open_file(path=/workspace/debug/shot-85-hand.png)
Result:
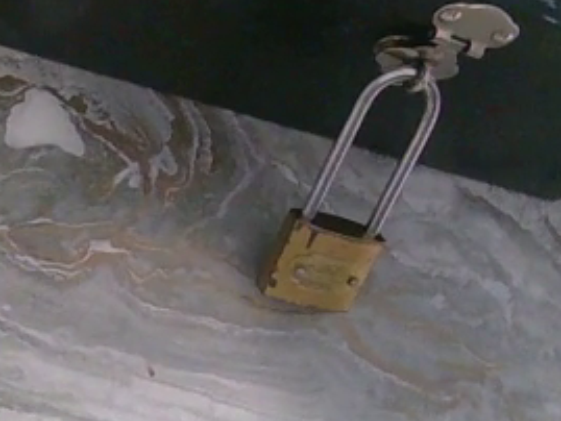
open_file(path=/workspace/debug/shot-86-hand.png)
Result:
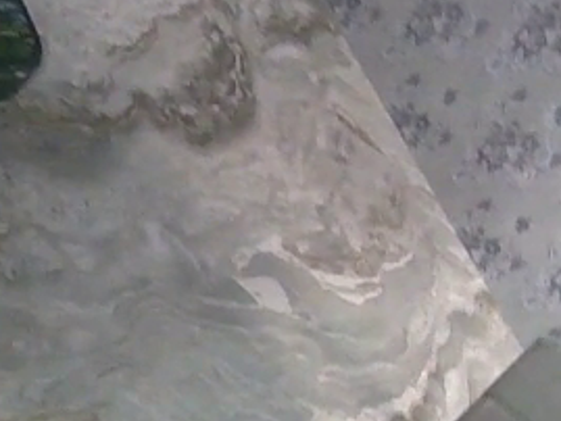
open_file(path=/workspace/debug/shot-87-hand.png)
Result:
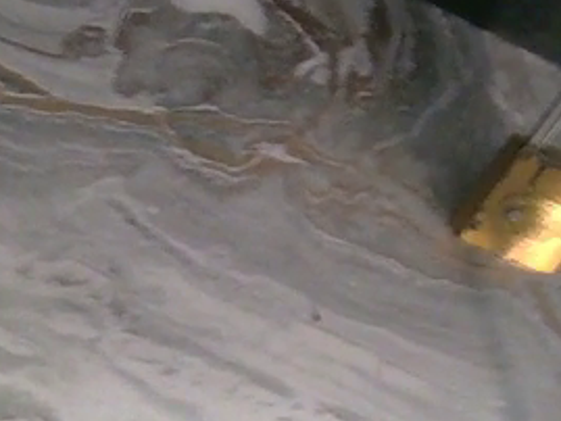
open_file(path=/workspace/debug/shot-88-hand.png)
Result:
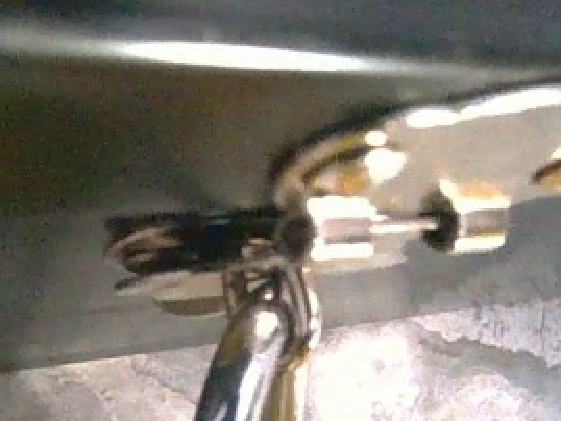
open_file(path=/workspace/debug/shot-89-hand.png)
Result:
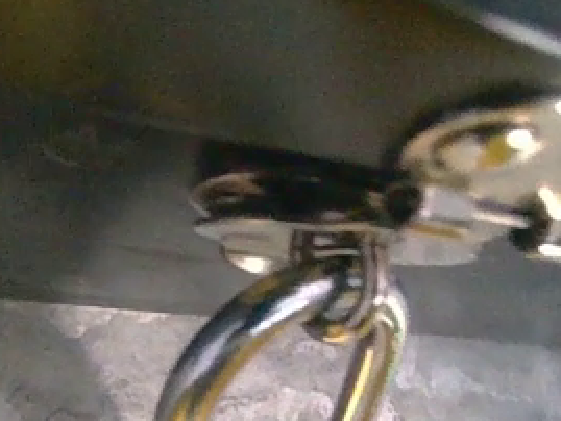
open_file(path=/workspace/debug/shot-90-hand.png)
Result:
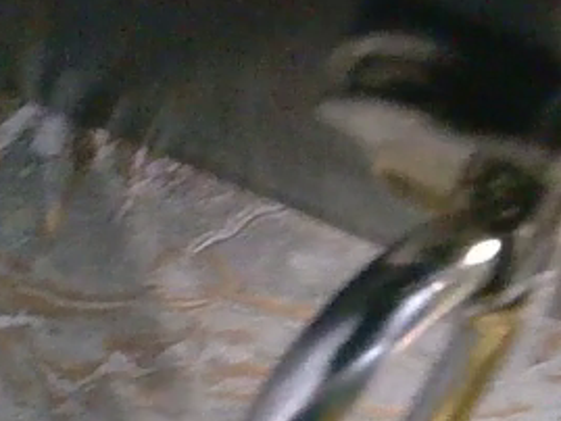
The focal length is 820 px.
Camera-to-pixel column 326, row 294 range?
approximately 10.0 centimetres

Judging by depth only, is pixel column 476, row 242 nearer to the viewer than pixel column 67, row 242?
yes

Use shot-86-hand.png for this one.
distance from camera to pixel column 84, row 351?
approximately 31.3 centimetres

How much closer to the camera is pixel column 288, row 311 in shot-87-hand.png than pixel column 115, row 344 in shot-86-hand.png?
15.1 centimetres

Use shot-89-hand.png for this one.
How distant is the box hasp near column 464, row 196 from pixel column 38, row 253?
approximately 4.4 centimetres

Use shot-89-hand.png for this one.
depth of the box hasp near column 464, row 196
approximately 4.5 centimetres

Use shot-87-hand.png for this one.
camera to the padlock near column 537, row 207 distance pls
approximately 18.9 centimetres

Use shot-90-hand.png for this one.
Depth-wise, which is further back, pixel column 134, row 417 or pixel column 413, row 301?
pixel column 134, row 417

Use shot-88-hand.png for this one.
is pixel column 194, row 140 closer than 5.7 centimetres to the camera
yes

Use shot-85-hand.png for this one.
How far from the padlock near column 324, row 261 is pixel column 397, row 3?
approximately 7.3 centimetres

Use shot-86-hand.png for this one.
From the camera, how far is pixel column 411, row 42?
approximately 68.8 centimetres

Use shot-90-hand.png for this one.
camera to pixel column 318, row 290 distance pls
approximately 10.0 centimetres

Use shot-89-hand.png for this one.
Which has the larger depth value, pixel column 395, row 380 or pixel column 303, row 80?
pixel column 395, row 380

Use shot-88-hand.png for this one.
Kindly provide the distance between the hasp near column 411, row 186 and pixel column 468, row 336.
approximately 10.8 centimetres

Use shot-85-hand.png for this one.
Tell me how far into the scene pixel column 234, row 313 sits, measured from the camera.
approximately 23.7 centimetres

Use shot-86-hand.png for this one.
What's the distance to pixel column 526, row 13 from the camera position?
approximately 63.8 centimetres

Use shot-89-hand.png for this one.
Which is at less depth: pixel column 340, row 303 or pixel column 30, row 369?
pixel column 340, row 303

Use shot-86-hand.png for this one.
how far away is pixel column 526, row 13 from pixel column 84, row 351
approximately 45.7 centimetres

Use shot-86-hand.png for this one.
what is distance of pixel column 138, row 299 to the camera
approximately 34.8 centimetres

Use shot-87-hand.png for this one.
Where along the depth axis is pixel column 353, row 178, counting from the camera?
approximately 19.0 centimetres

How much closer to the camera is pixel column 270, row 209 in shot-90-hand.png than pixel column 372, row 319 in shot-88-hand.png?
3.5 centimetres

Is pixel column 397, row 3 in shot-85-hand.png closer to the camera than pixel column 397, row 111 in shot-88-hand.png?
no

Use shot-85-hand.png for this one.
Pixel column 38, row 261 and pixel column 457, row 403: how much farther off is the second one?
approximately 5.9 centimetres

